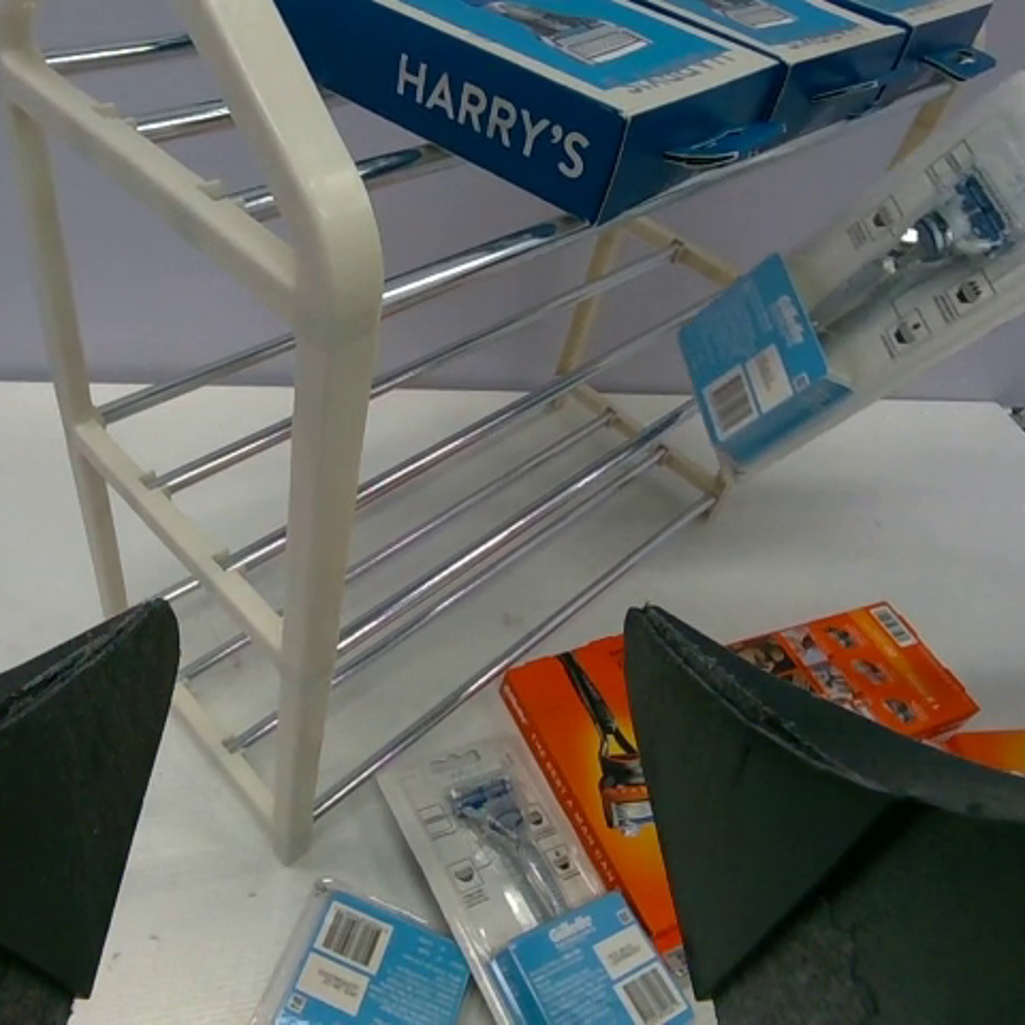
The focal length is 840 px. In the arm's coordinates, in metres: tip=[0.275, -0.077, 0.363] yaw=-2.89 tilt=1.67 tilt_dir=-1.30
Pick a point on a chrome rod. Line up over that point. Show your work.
Chrome rod: at (490, 673)
Going straight down, the gripper lands: below the picture
Error right in the picture ≈ 0.096 m
Error up in the picture ≈ 0.231 m
Picture right, in the arm's axes = (cos(yaw), sin(yaw)) = (cos(-2.89), sin(-2.89)) = (-0.969, -0.249)
Picture up, in the arm's axes = (-sin(yaw), cos(yaw)) = (0.249, -0.969)
Move = error right * picture right + error up * picture up = 0.096 * (-0.969, -0.249) + 0.231 * (0.249, -0.969) = (-0.036, -0.248) m
Goal = tip + move = (0.275, -0.077) + (-0.036, -0.248) = (0.239, -0.325) m
Distance to move = sqrt((-0.036)^2 + (-0.248)^2) = 0.251 m
Lined up before moving (within 0.02 m)? 0.251 >= 0.02, so no
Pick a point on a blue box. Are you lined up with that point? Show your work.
Blue box: at (590, 101)
Going straight down, the gripper lands: below the picture
Error right in the picture ≈ 0.042 m
Error up in the picture ≈ 0.158 m
Picture right, in the arm's axes = (cos(yaw), sin(yaw)) = (cos(-2.89), sin(-2.89)) = (-0.969, -0.249)
Picture up, in the arm's axes = (-sin(yaw), cos(yaw)) = (0.249, -0.969)
Move = error right * picture right + error up * picture up = 0.042 * (-0.969, -0.249) + 0.158 * (0.249, -0.969) = (-0.001, -0.164) m
Goal = tip + move = (0.275, -0.077) + (-0.001, -0.164) = (0.274, -0.241) m
Distance to move = sqrt((-0.001)^2 + (-0.164)^2) = 0.164 m
Lined up (within 0.02 m)? 0.164 >= 0.02, so no
